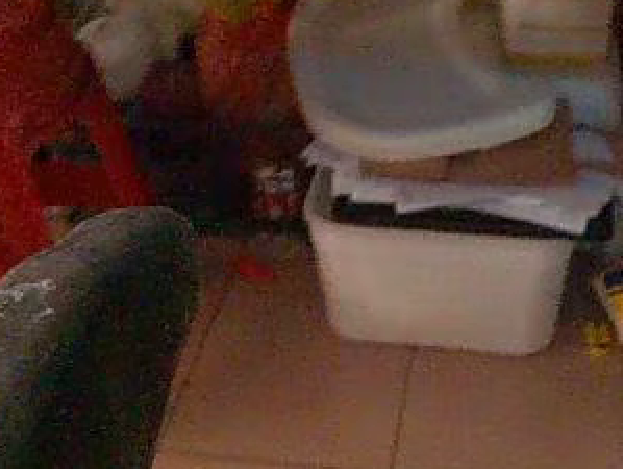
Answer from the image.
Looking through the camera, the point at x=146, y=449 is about 0.090 m away.
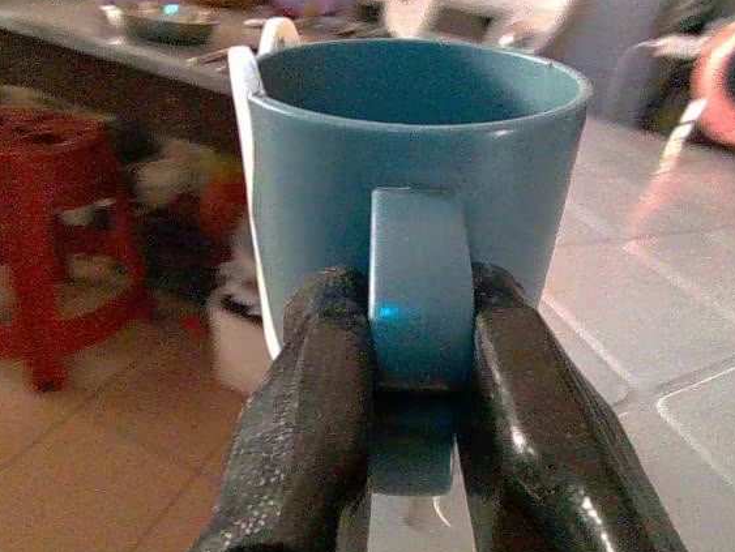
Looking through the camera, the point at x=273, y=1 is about 0.954 m away.
